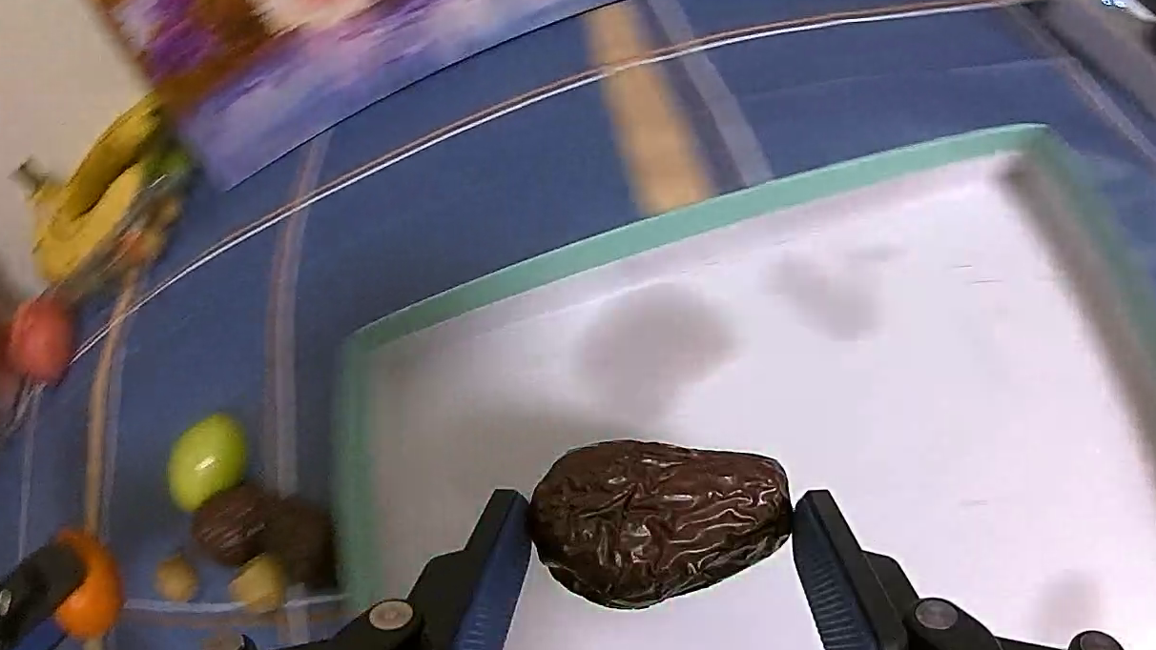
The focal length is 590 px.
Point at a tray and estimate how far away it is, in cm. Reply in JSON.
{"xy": [932, 328], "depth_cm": 19.1}
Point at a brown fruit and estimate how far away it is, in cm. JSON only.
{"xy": [232, 521], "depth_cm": 19.9}
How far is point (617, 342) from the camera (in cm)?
21.4
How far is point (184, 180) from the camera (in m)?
0.34
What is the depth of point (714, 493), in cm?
11.1
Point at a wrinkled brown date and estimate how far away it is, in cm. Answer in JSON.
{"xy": [635, 525], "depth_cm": 10.6}
